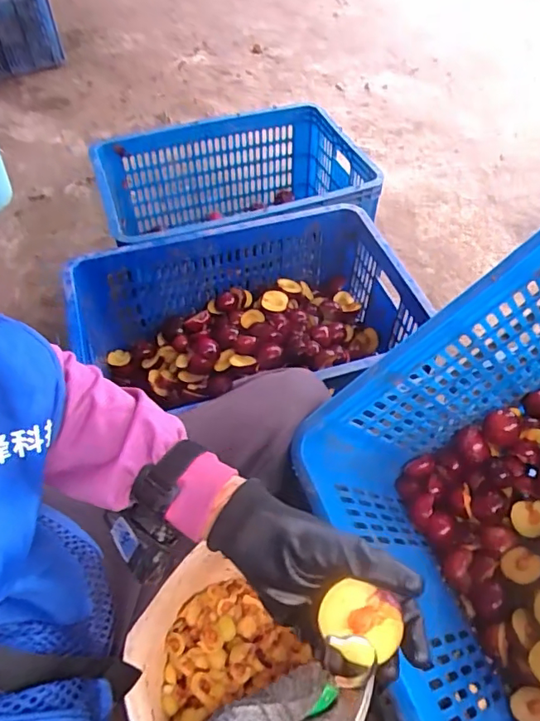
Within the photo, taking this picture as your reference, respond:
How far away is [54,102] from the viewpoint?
6.203ft

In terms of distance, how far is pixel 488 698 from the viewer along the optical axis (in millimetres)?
531

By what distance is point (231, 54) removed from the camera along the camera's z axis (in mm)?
2128

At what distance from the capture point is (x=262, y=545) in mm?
365

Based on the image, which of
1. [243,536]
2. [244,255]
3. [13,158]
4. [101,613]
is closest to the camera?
[243,536]

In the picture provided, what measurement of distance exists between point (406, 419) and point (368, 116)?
4.992ft

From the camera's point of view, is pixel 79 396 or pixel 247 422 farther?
pixel 247 422

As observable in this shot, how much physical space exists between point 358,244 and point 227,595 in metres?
0.647

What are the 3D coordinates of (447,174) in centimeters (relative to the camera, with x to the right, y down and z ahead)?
(53.0, -55.5, 154.7)

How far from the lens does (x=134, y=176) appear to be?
47.41 inches

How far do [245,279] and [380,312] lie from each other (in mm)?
282

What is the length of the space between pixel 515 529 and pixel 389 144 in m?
1.369

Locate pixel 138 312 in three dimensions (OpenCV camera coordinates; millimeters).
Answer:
(-255, -92, 1006)

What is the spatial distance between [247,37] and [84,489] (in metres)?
2.412

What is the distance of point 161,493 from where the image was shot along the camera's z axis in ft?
1.256

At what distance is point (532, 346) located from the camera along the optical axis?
0.621 meters

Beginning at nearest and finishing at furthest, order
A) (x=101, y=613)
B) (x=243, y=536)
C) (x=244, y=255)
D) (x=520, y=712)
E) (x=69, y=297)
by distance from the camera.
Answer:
(x=243, y=536) < (x=101, y=613) < (x=520, y=712) < (x=69, y=297) < (x=244, y=255)

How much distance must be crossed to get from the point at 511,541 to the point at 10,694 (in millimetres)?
560

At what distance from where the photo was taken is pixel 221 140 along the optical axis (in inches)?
47.71

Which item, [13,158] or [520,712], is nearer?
[520,712]

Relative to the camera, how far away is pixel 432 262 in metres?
1.343

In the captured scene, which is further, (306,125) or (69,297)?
(306,125)

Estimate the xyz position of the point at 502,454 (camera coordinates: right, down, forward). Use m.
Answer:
(0.312, 0.126, 0.695)
